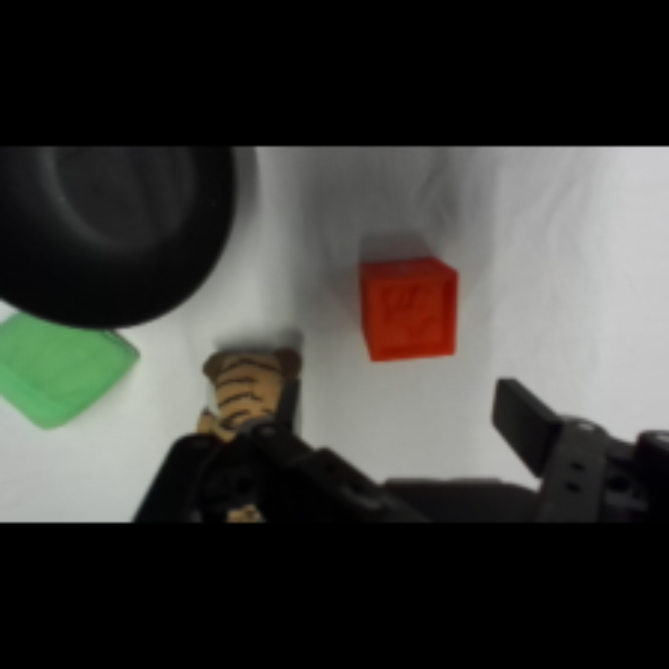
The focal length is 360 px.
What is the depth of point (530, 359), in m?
0.294
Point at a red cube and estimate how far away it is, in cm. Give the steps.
Location: (407, 309)
Endpoints: (362, 309), (455, 309)
Apparent size = 455 - 362 = 93 px
Actual size: about 5.8 cm
Distance from the camera = focal length * actual size / apparent size = 360 * 5.8 / 93 = 22.5 cm
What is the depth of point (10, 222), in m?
0.228
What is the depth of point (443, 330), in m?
0.233
